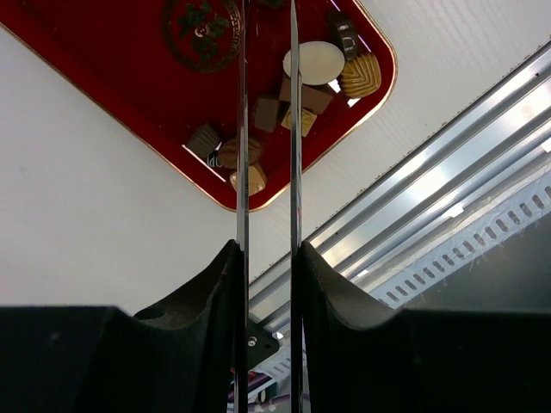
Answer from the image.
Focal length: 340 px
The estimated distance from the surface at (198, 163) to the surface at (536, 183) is 27.9 centimeters.
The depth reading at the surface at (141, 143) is 26.7 centimeters.
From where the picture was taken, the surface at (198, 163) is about 26.6 centimeters away.
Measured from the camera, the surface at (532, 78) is 23.9 centimeters away.
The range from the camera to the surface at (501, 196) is 28.5 centimeters.
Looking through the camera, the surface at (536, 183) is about 27.8 centimeters away.
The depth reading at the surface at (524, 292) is 33.7 centimeters.
